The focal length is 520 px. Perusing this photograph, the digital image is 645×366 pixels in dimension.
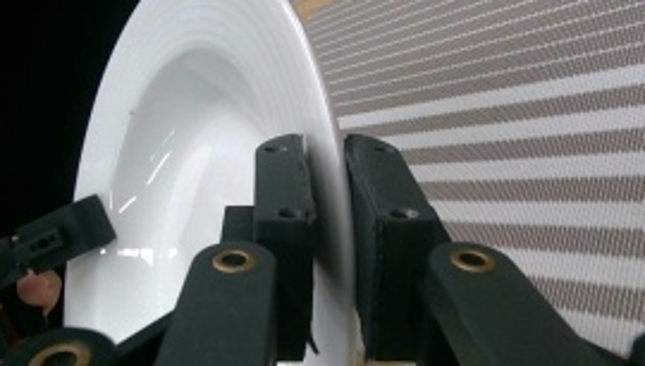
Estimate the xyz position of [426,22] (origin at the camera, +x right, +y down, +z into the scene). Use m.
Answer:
(0.072, -0.113, 0.364)

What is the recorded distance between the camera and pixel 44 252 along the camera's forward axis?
220mm

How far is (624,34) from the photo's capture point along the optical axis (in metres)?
0.25

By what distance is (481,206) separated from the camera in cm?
25.3

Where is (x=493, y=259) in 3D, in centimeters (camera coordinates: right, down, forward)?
(2.3, 1.0, 7.4)

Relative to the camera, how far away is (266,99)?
0.512 feet

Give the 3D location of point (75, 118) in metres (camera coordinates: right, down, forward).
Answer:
(-0.557, -0.145, 1.118)

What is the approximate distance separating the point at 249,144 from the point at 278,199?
9.7cm

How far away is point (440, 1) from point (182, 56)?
0.24 meters

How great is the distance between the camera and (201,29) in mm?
178

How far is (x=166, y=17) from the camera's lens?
0.629 feet

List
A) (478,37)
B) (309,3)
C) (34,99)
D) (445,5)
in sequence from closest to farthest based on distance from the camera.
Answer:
1. (478,37)
2. (445,5)
3. (309,3)
4. (34,99)

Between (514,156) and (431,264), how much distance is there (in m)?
0.20

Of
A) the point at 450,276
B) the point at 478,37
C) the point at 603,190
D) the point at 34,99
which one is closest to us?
the point at 450,276

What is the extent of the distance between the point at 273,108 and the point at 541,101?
16.4 cm

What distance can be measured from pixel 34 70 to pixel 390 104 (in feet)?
3.26

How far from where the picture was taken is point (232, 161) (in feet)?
0.61

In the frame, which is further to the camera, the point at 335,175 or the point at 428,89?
the point at 428,89

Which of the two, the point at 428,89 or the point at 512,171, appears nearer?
the point at 512,171

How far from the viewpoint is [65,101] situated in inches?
43.43

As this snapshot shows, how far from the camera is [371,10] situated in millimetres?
432

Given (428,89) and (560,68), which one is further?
(428,89)

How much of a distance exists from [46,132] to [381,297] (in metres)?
1.19
